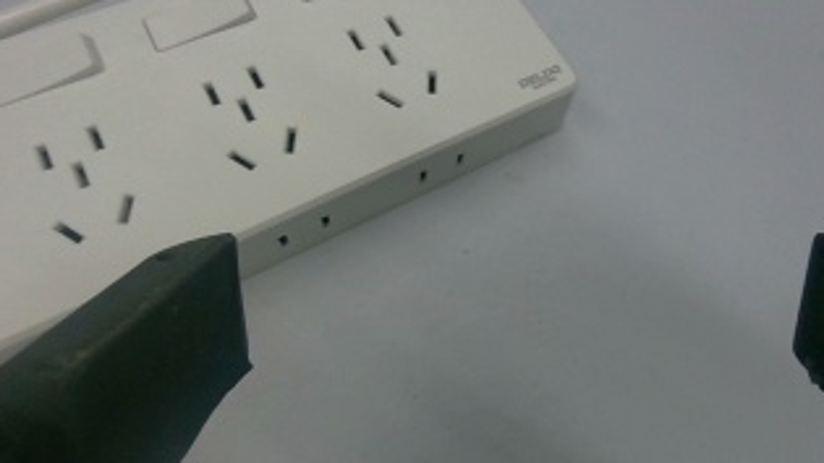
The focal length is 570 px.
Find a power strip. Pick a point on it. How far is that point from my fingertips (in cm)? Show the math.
Where the fingertips would meet: at (509, 249), depth ~ 11.2 cm
Power strip: at (260, 103), depth ~ 15.8 cm
Ahead = object depth - fingertip depth = 15.8 - 11.2 = 4.6 cm
Right of the fingertips ~ -6.6 cm
Down from the fingertips ~ -3.8 cm
Distance = sqrt(ahead**2 + right**2 + down**2) = sqrt(4.6**2 + (-6.6)**2 + (-3.8)**2) = 8.9 cm
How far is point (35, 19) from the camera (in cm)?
16.9
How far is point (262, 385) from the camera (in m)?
0.151
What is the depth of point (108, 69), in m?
0.157
